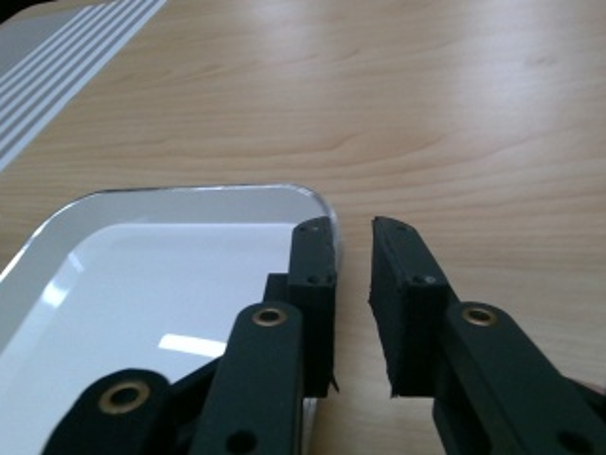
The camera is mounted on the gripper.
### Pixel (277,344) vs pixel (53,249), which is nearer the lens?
Pixel (277,344).

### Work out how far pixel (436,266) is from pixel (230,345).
Roughly 0.041 m.

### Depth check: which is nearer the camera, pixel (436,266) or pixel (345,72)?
Pixel (436,266).

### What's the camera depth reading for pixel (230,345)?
Roughly 0.063 m.

